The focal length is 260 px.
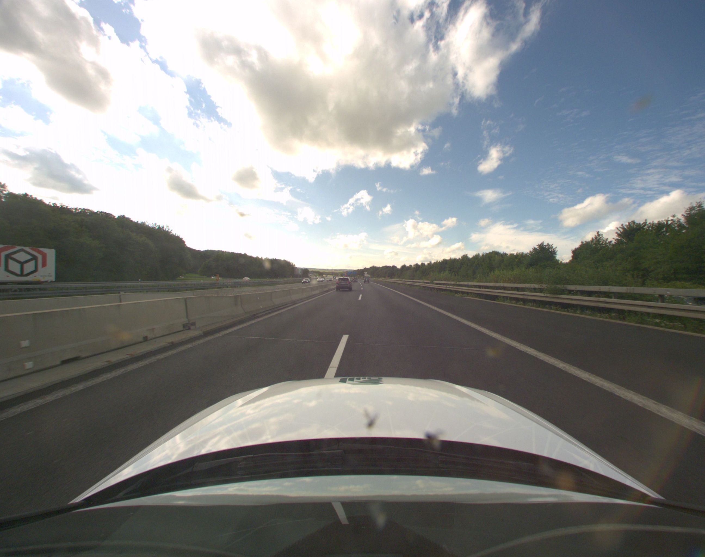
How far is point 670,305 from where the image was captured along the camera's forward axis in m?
7.14

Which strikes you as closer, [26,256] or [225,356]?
[225,356]

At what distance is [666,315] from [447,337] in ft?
22.0

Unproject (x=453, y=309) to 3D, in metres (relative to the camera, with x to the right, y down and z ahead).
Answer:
(4.43, 1.48, 12.17)

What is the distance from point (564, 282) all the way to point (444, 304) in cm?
537

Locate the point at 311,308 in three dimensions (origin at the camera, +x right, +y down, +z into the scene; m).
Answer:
(-2.43, 1.62, 13.86)

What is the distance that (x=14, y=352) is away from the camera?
394cm

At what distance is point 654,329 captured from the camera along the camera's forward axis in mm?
7141

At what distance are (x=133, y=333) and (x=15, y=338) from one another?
1.94 metres

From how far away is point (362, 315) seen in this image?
10954 mm

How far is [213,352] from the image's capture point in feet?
18.3

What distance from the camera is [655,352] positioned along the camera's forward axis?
198 inches

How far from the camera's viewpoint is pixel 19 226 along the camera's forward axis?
107ft

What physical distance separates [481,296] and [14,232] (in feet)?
173

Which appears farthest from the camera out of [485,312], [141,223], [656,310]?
[141,223]

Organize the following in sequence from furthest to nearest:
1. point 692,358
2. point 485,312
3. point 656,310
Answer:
1. point 485,312
2. point 656,310
3. point 692,358

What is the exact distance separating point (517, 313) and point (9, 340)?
13230mm

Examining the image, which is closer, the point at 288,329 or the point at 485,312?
the point at 288,329

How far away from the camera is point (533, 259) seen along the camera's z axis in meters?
49.9

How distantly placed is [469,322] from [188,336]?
825cm

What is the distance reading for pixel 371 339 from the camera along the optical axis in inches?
258

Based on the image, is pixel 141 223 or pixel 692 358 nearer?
pixel 692 358

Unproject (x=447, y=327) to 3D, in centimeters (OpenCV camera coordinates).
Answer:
(272, 148, 793)
